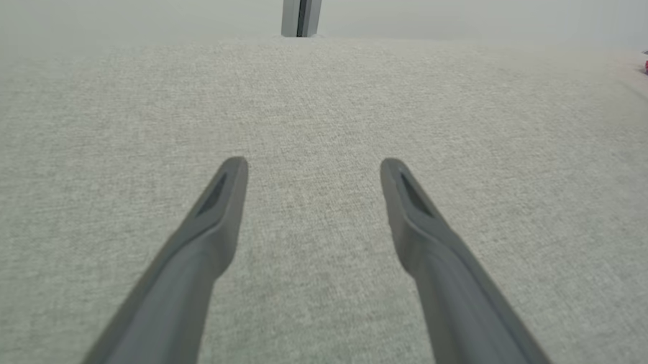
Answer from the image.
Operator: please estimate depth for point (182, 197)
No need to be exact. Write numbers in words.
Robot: One hundred fifty-six millimetres
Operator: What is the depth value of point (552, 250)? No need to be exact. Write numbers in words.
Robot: One hundred sixty-three millimetres
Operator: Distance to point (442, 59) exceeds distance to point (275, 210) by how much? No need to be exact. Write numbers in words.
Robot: One hundred forty millimetres
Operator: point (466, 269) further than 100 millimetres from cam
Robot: No
